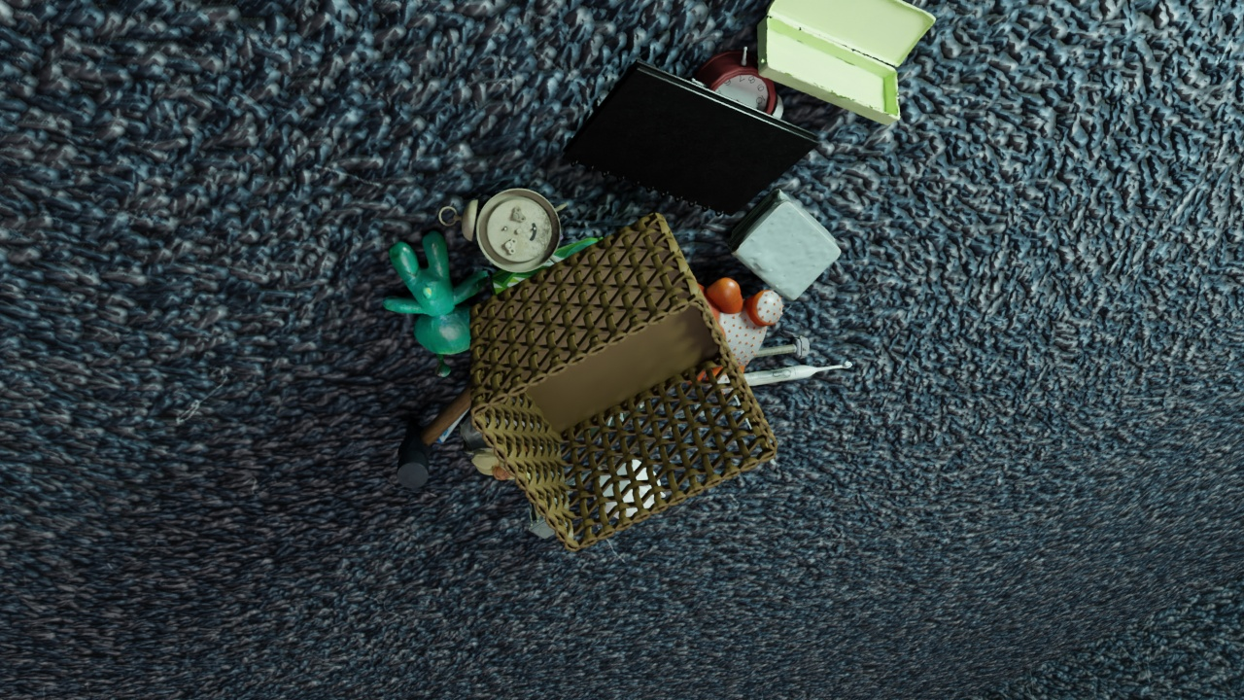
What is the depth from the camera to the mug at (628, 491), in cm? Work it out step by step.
Opposite edges: (603, 510), (659, 481)
Actual size across the line of sight ~ 9.7 cm
Size in pixels = sqrt((659 - 603)**2 + (510 - 481)**2) = 63 px
Focal length ~ 890 px
Distance from the camera = focal length * actual size / size in pixels = 890 * 9.7 / 63 = 137.0 cm
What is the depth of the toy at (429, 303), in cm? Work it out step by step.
Opposite edges: (431, 231), (444, 376)
Actual size across the line of sight ~ 17.5 cm
Size in pixels = sqrt((444 - 431)**2 + (376 - 231)**2) = 146 px
Distance from the camera = focal length * actual size / size in pixels = 890 * 17.5 / 146 = 106.7 cm
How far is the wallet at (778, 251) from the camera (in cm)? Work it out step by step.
Opposite edges: (749, 211), (815, 279)
Actual size across the line of sight ~ 12.0 cm
Size in pixels = sqrt((815 - 749)**2 + (279 - 211)**2) = 95 px
Distance from the camera = focal length * actual size / size in pixels = 890 * 12.0 / 95 = 112.4 cm
